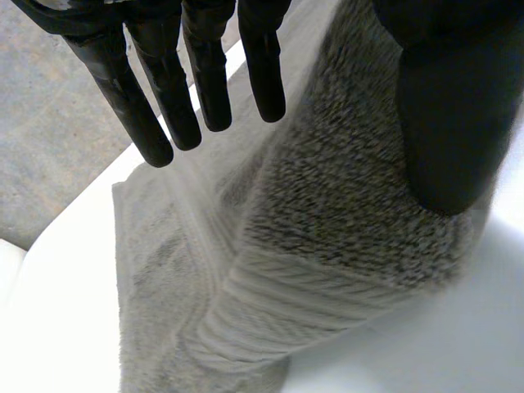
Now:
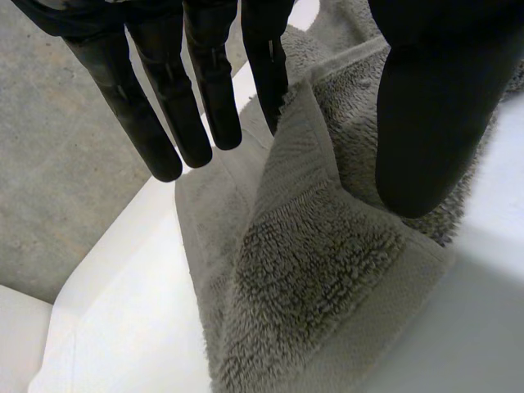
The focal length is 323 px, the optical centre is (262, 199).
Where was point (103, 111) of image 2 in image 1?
[85, 81]
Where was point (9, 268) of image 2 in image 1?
out of view
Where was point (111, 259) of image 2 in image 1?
[78, 220]
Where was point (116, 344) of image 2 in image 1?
[61, 298]
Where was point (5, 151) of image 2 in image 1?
out of view
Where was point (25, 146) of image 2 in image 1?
[9, 106]
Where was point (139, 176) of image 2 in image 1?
[117, 145]
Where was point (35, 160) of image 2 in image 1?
[18, 120]
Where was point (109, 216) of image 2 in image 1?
[85, 179]
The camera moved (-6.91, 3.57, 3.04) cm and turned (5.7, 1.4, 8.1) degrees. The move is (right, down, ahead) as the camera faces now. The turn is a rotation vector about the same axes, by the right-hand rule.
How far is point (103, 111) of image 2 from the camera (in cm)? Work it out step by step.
Same point in image 1: (85, 81)
Lens distortion: small
Corrected for the turn = (85, 81) rotated by (-5.7, -1.4, -8.1) degrees = (67, 141)
Disparity in x = 67 − 103 = -36 px
Pixels from centre = 67 − 262 = -195 px
Depth = (focal length × move right − pixels from centre × move ahead) / disparity = (323 × (-6.91) − (-195) × 3.04) / (-36) = (-2231.93 − (-592.8)) / (-36) = -1639.13 / (-36) = 45.5 cm
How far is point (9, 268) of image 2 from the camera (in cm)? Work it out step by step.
Same point in image 1: out of view, so can't triangulate
Estimated depth ≈ 44.7 cm
